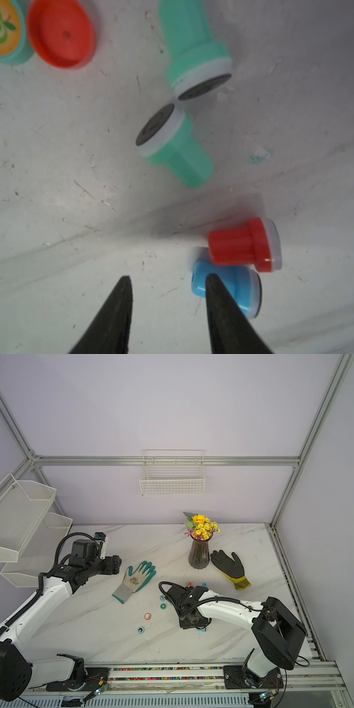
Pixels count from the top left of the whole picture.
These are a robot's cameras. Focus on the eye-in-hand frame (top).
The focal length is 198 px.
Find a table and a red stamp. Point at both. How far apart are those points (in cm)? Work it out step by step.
Table: at (9, 214), depth ≈ 11.4 cm
Red stamp: at (243, 245), depth ≈ 10.4 cm
Gap in the image plane ≈ 13.2 cm
Depth gap = 11.4 − 10.4 = 1.0 cm
Distance = √(gap in the image plane² + depth gap²) = √(13.2² + 1.0²) = 13.2 cm
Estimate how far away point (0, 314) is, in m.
0.14
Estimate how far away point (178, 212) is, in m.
0.12
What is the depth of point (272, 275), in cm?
13.2
